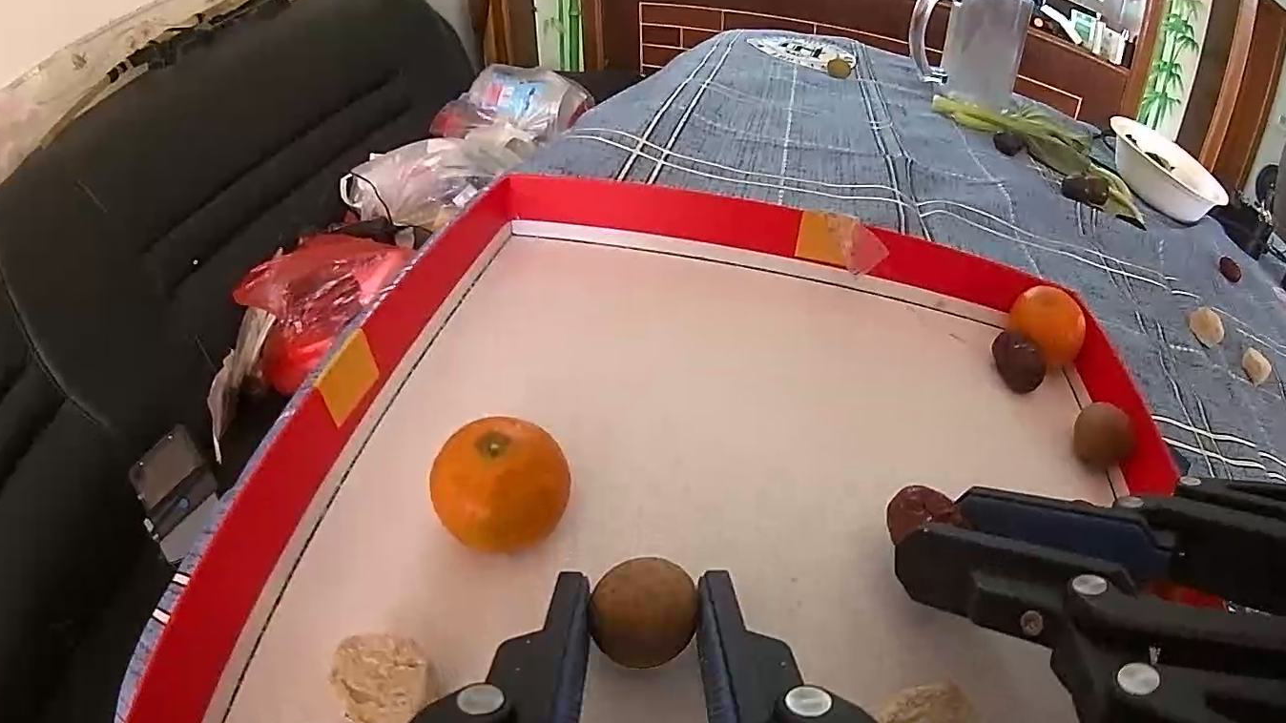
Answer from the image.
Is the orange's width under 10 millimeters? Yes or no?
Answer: no
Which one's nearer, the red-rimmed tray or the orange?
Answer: The nearer one is the orange.
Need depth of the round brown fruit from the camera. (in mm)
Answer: I'd say 107 millimeters.
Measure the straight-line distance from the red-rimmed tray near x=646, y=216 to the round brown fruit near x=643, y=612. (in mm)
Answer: That's roughly 175 millimeters.
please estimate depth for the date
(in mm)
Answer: Maybe 127 millimeters.
